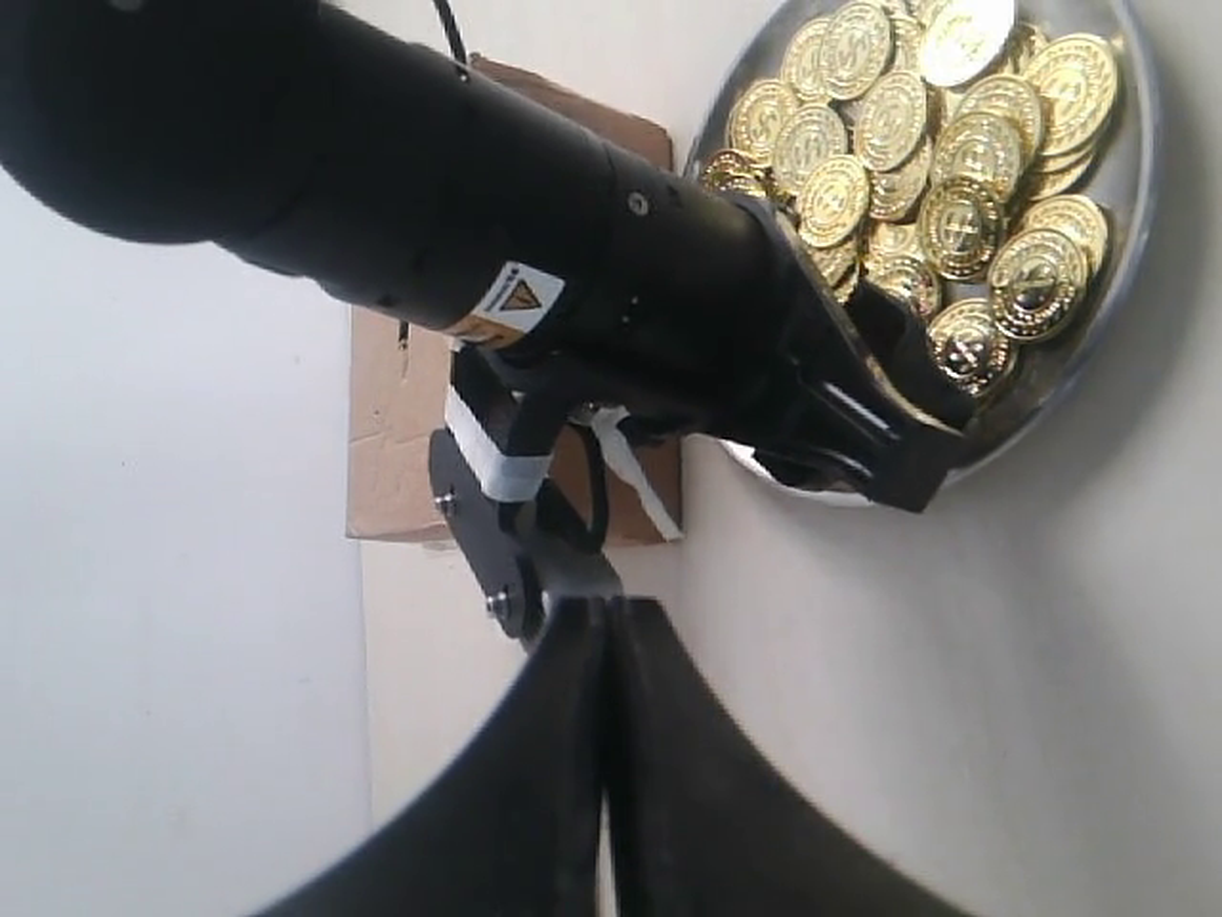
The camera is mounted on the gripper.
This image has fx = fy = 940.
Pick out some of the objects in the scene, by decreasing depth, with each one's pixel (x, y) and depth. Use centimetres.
brown cardboard box: [400, 383], 42.0 cm
gold coin: [757, 121], 38.6 cm
gold coin: [800, 62], 36.8 cm
gold coin: [814, 134], 36.1 cm
gold coin: [833, 203], 35.0 cm
gold coin: [833, 264], 34.8 cm
gold coin: [856, 48], 34.5 cm
gold coin: [892, 125], 33.1 cm
gold coin: [907, 33], 33.0 cm
gold coin: [896, 193], 32.9 cm
gold coin: [909, 279], 32.2 cm
gold coin: [963, 39], 30.9 cm
gold coin: [961, 222], 30.6 cm
gold coin: [967, 344], 30.0 cm
gold coin: [986, 148], 29.7 cm
gold coin: [1014, 100], 29.1 cm
gold coin: [1037, 281], 28.1 cm
gold coin: [1077, 75], 27.6 cm
gold coin: [1079, 218], 27.3 cm
round metal tray: [1125, 178], 26.5 cm

